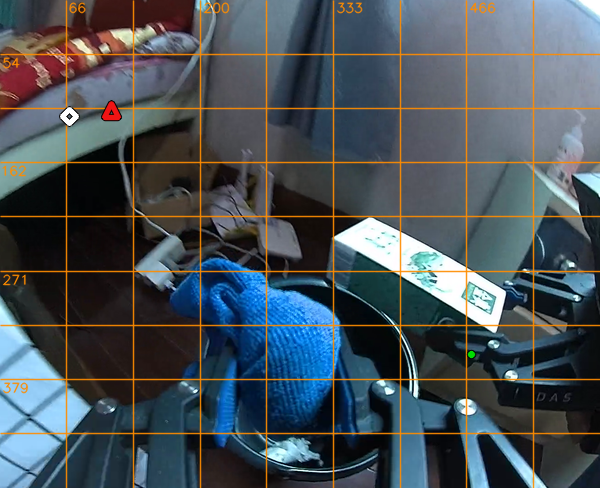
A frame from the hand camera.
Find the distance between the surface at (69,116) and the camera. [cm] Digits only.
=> 44.5
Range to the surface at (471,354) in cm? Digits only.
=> 12.8
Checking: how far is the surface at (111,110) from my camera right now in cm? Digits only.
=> 55.4
